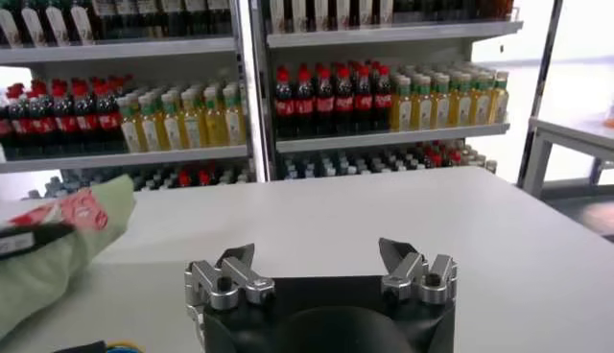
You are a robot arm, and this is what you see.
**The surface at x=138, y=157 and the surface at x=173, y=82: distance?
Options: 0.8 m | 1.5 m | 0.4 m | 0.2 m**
0.4 m

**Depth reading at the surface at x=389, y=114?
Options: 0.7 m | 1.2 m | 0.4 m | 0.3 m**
1.2 m

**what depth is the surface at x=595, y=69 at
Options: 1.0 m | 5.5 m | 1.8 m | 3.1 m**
1.8 m

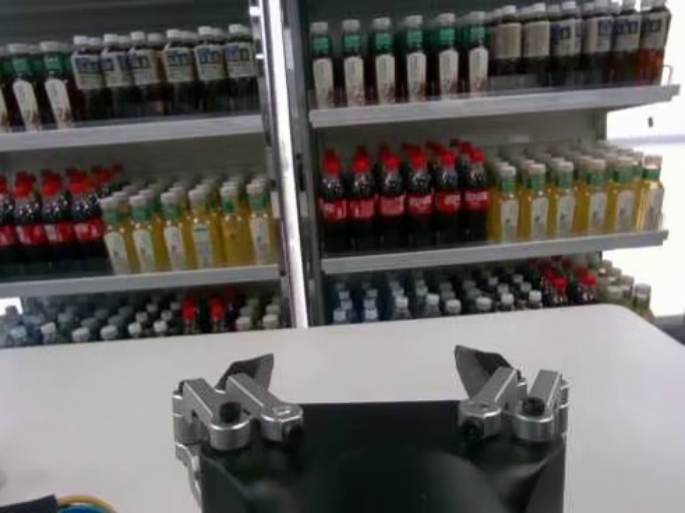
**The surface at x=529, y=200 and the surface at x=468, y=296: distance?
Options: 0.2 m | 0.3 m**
0.3 m

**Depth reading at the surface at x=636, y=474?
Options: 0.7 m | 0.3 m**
0.3 m

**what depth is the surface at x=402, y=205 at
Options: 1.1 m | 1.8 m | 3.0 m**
1.1 m

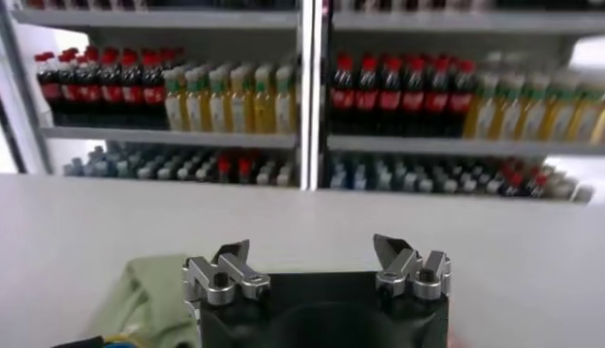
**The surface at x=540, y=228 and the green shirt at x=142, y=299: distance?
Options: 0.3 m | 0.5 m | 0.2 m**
0.5 m

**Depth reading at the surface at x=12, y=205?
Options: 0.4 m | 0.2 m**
0.4 m

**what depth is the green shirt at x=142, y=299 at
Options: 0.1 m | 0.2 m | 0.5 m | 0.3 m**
0.3 m

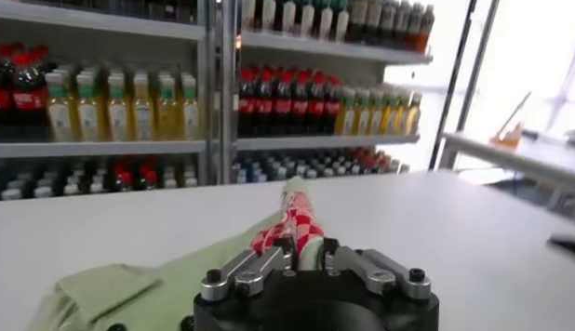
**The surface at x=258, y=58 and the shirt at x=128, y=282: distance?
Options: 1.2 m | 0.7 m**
1.2 m

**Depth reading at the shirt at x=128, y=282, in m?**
0.3 m

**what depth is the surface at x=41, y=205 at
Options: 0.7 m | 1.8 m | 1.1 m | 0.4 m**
0.4 m

